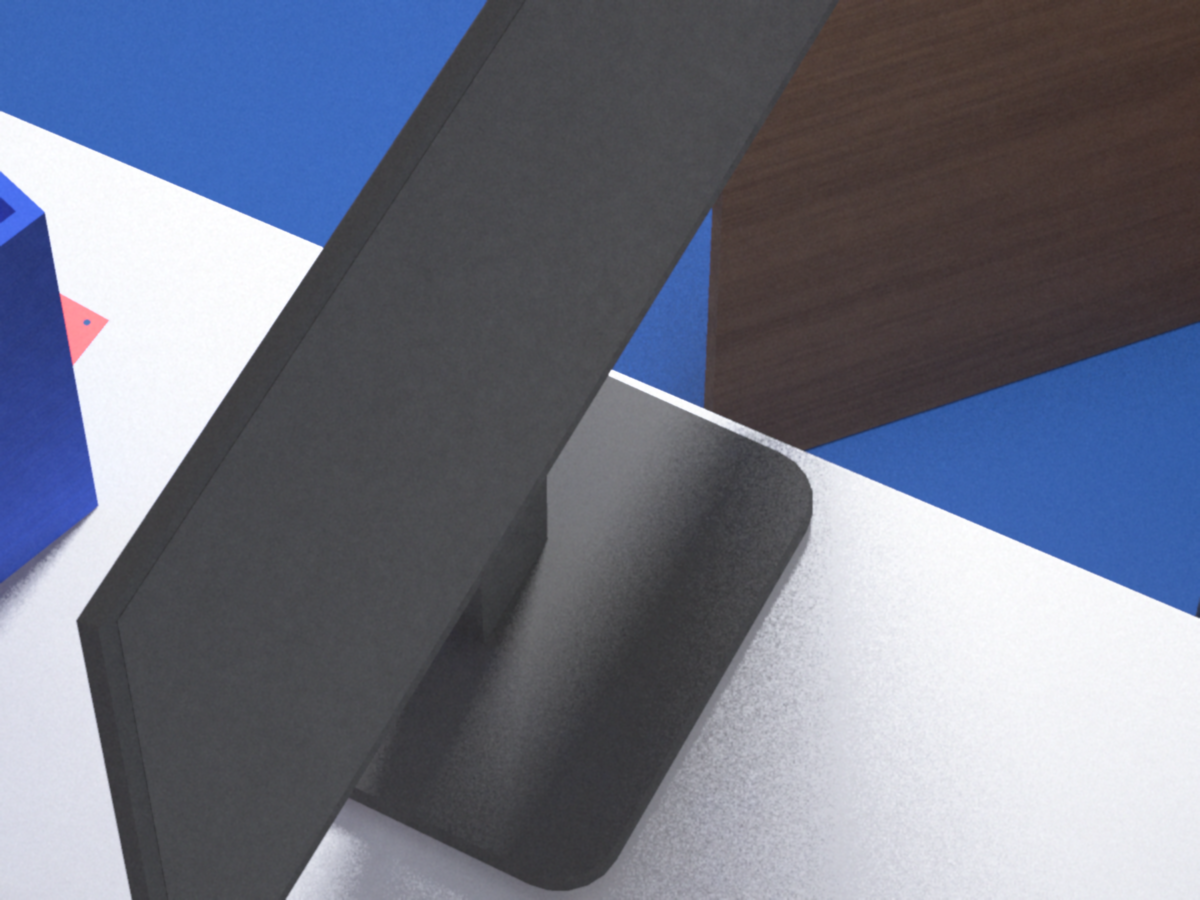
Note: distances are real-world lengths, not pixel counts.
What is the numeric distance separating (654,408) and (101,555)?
237mm

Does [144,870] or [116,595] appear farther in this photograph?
[144,870]

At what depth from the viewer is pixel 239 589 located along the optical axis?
1511 millimetres

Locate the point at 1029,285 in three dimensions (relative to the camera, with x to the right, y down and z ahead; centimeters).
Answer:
(25.6, -9.8, 277.0)

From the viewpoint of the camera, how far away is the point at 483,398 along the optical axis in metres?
1.684

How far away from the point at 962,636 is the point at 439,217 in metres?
0.429

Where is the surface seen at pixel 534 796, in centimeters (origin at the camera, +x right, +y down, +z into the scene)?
(-2.6, 13.7, 184.1)

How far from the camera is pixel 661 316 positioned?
2.891 metres

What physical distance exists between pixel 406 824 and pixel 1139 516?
41.85 inches

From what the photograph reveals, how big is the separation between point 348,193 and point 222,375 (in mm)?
994

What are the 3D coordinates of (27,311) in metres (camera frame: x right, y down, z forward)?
(-0.218, -0.053, 1.769)

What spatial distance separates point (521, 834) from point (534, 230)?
11.47 inches

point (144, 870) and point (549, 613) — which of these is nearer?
point (144, 870)

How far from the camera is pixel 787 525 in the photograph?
1.904 meters

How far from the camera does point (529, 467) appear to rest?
1.785 m

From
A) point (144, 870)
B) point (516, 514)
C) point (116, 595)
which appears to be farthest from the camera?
point (516, 514)

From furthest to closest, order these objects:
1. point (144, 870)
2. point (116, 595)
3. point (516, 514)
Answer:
point (516, 514), point (144, 870), point (116, 595)

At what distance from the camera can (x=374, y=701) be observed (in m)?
1.720

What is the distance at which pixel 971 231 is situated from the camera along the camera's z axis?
269.1 centimetres

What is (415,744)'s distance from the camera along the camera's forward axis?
1.852 metres

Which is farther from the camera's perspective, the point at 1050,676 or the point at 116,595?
the point at 1050,676

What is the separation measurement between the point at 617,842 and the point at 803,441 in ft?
3.340

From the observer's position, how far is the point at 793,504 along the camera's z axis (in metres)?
1.909
